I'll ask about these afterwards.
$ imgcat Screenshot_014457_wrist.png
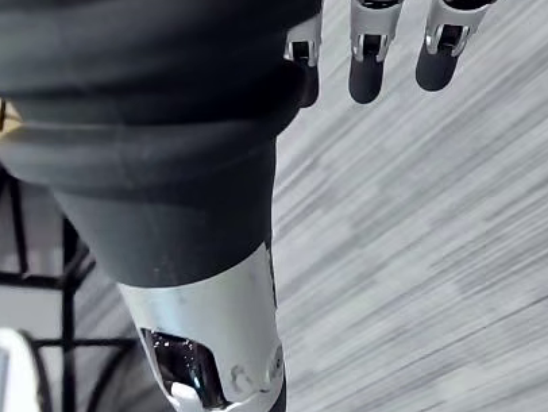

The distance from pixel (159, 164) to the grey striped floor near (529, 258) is 603 millimetres.
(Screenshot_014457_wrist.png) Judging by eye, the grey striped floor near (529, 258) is 543 millimetres from the camera.
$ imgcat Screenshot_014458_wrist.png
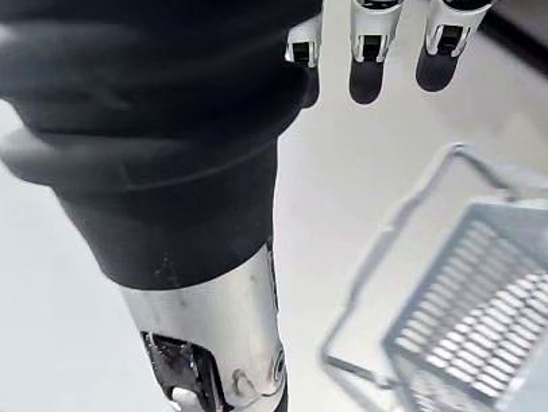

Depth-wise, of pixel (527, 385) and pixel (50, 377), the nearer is pixel (527, 385).
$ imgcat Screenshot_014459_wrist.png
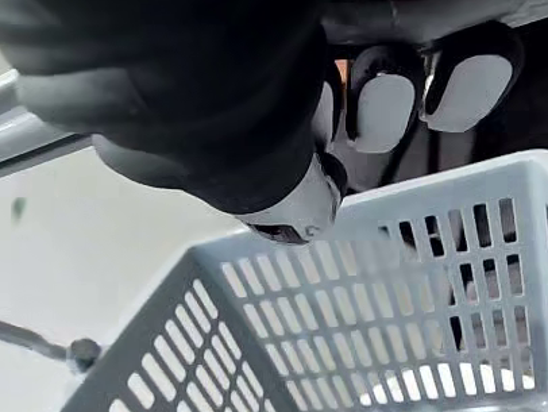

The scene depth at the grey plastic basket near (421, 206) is 302 millimetres.
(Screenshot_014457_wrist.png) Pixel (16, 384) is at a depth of 824 millimetres.
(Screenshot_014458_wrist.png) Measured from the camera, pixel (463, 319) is 559 millimetres away.
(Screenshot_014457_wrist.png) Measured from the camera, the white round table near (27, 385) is 808 millimetres away.
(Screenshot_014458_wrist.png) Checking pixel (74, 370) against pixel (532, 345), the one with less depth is pixel (532, 345).
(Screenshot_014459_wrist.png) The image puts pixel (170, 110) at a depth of 62 millimetres.
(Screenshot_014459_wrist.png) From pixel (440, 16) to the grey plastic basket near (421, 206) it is 222 millimetres.
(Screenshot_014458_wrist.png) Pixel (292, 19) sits 67 millimetres from the camera.
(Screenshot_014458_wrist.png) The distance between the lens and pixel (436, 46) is 191 millimetres.
